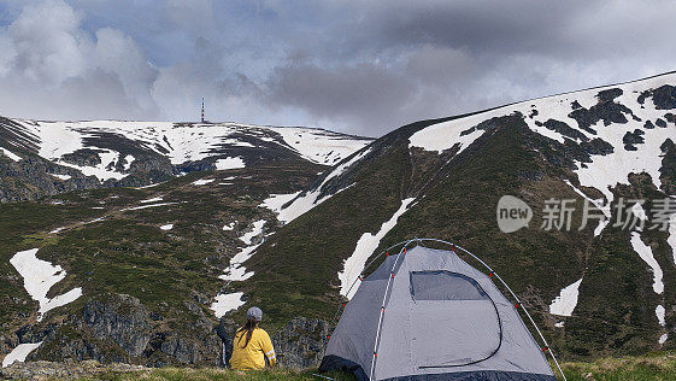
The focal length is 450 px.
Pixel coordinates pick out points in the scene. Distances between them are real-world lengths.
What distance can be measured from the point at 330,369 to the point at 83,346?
76.9m

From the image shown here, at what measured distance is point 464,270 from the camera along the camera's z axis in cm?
1425

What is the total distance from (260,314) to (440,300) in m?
5.40

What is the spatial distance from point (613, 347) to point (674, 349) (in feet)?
24.8

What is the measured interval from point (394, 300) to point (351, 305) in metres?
3.06

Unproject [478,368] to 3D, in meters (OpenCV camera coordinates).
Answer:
(3.54, 4.61, 11.85)

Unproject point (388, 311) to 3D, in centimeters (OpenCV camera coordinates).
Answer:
(140, 357, 1316)

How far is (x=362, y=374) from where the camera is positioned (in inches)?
484

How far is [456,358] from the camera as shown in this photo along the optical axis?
39.5ft

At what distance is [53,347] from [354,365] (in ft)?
267

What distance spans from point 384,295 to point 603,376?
6.90m

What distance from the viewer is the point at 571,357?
74.5 m

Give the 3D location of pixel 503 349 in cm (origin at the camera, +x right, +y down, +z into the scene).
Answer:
(427, 424, 1230)

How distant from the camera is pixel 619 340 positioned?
262 feet

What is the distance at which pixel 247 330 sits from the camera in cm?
1468

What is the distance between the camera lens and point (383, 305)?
13216mm

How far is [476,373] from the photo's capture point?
11743 mm

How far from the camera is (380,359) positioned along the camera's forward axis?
12.0 m
